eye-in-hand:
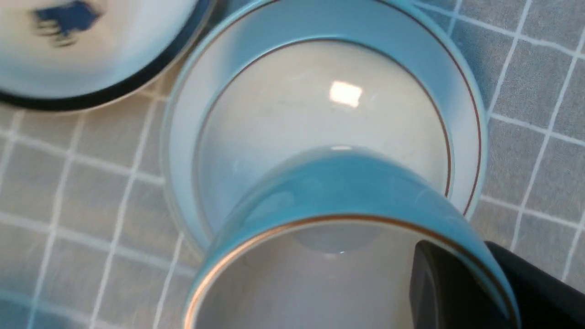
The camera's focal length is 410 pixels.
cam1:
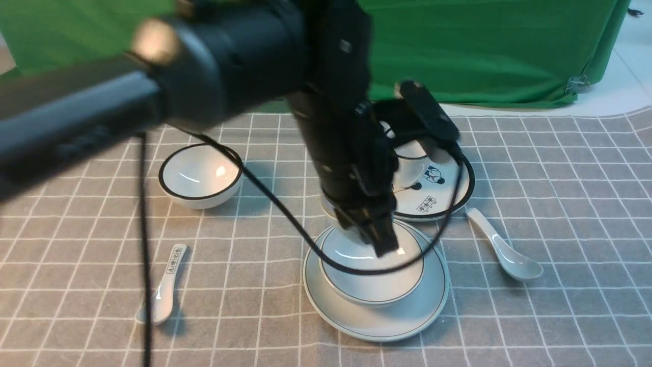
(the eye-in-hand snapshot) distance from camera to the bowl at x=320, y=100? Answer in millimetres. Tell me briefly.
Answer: Its depth is about 241 mm.
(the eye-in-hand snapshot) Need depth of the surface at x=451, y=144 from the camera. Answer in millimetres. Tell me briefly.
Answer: Looks like 236 mm.
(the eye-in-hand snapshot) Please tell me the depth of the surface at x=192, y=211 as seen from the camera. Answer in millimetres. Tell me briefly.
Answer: Somewhere near 234 mm.
